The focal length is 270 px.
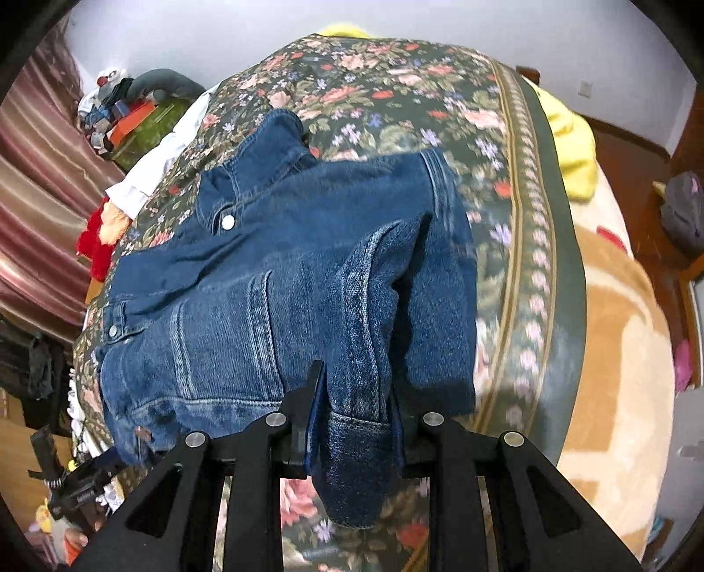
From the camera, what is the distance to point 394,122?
246mm

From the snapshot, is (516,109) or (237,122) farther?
(237,122)

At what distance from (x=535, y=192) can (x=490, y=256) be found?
0.294 ft

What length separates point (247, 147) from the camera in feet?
0.897

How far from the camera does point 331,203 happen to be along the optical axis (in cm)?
21.9

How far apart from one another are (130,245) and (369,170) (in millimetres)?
476

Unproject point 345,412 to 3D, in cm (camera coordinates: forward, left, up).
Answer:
(9.3, 0.4, -4.2)

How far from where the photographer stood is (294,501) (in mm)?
139

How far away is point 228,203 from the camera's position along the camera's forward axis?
299 mm

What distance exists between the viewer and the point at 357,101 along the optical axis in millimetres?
281

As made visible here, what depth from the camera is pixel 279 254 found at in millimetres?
225

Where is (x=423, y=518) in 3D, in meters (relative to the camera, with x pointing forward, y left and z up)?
(0.118, -0.041, -0.132)

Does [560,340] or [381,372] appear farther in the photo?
[560,340]

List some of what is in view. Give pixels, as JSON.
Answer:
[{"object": "blue denim jacket", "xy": [281, 281]}, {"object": "red plush toy", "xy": [94, 246]}]

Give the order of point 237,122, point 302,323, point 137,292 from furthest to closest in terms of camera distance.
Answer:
point 237,122 > point 137,292 > point 302,323

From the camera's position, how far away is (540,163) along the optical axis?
20.4cm

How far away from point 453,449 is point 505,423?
0.103m

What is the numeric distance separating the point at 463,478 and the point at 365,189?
204 millimetres
